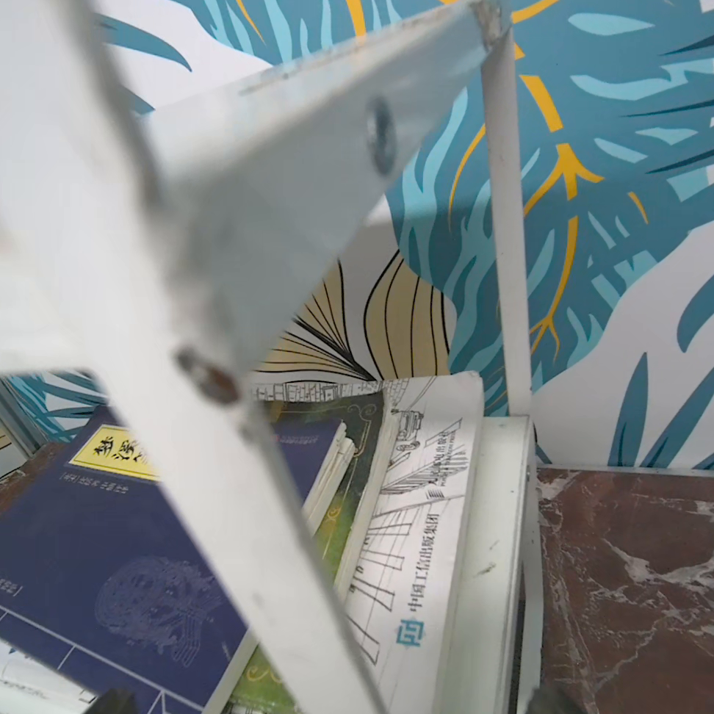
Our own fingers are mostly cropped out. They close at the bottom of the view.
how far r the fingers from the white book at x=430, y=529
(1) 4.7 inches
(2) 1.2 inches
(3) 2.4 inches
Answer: (1)
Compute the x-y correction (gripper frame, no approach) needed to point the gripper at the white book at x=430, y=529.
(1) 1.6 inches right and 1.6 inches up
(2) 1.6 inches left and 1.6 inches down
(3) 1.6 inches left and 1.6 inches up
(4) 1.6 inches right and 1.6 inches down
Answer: (4)
